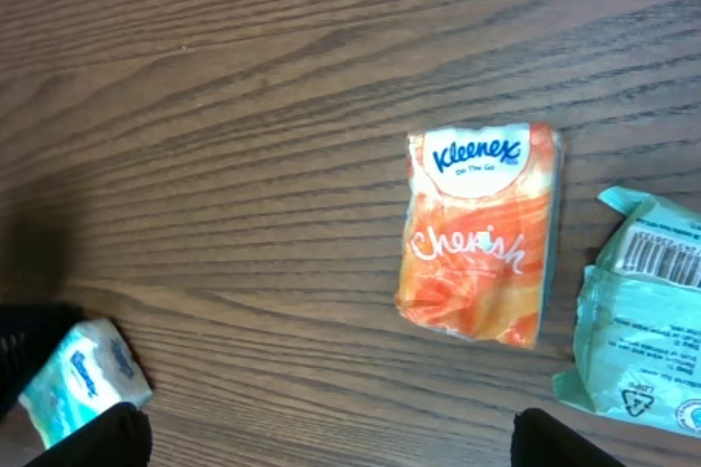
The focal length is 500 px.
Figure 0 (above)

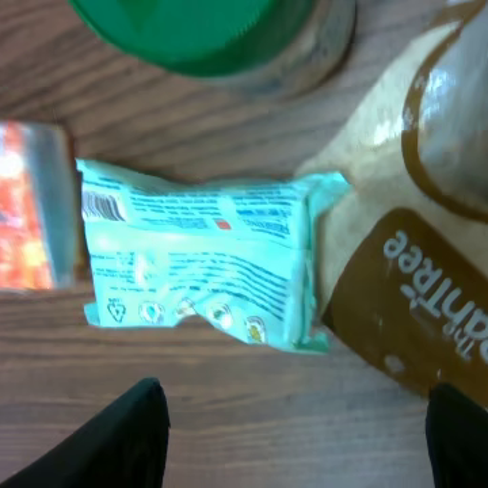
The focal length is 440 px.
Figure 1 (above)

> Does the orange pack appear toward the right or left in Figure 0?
Right.
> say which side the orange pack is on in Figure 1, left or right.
Left.
